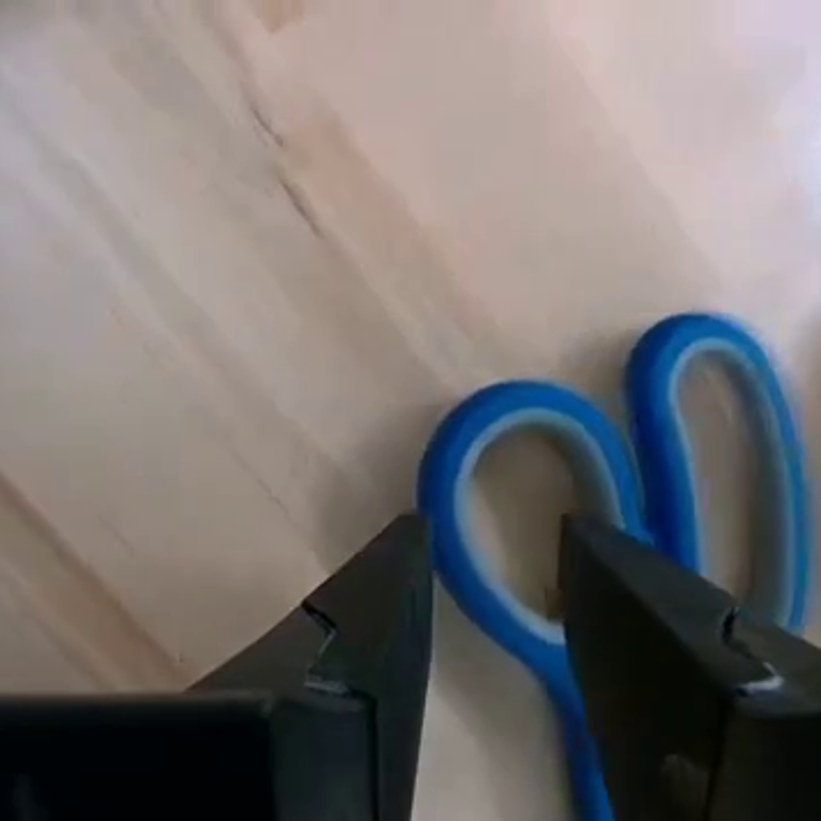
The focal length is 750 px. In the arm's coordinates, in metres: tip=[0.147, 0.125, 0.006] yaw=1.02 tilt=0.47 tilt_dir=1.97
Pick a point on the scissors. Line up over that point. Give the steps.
Scissors: at (624, 497)
Spot straight below the gripper: (475, 536)
Error right in the picture ≈ 0.028 m
Error up in the picture ≈ 0.006 m
Picture right, in the arm's axes = (cos(yaw), sin(yaw)) = (cos(1.02), sin(1.02)) = (0.523, 0.852)
Picture up, in the arm's axes = (-sin(yaw), cos(yaw)) = (-0.852, 0.523)
Move = error right × picture right + error up × picture up = 0.028 × (0.523, 0.852) + 0.006 × (-0.852, 0.523) = (0.010, 0.027) m
New position = tip + move = (0.147, 0.125) + (0.010, 0.027) = (0.157, 0.152) m
Length of the move = √(0.010² + 0.027²) = 0.029 m
Lined up before the move (within 0.02 m)? 0.029 ≥ 0.02, so no
